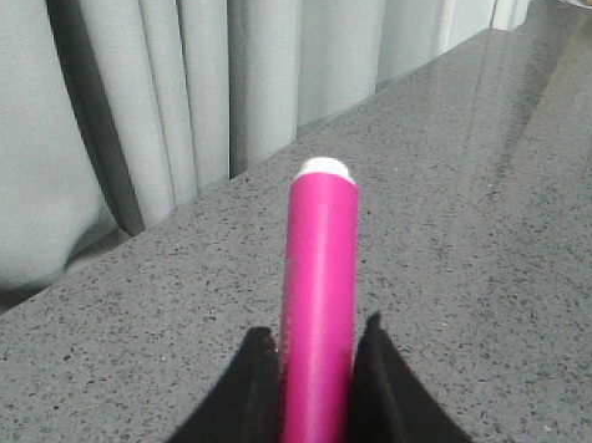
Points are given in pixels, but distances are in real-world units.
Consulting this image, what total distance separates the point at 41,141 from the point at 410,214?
0.693ft

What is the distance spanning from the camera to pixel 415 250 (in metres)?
0.346

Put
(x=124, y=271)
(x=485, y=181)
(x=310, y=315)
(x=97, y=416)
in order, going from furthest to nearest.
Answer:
1. (x=485, y=181)
2. (x=124, y=271)
3. (x=97, y=416)
4. (x=310, y=315)

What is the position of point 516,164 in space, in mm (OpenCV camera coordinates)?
(155, -40, 428)

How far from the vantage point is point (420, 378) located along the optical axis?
0.273 meters

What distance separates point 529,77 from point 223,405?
54.3cm

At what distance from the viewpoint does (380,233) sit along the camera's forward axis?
358mm

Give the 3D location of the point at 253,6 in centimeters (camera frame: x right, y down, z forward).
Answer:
(-2.7, -13.6, 38.7)

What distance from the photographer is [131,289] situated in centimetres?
31.4

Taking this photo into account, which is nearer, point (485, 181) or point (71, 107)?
point (71, 107)

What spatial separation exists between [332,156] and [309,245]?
1.044ft

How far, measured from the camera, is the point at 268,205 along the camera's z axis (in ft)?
1.240

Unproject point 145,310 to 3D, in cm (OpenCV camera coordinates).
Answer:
(-7.3, 4.3, 30.3)

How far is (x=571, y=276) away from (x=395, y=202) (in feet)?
0.363

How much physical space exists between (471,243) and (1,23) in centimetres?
26.3

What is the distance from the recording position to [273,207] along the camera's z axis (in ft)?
1.236

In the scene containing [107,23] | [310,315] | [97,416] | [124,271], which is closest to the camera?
[310,315]

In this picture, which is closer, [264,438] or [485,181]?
[264,438]

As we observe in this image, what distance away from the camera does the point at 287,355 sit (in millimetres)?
106

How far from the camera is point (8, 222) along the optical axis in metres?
0.327

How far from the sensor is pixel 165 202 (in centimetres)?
38.0

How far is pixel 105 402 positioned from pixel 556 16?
0.669 metres

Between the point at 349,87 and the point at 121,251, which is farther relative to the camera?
the point at 349,87
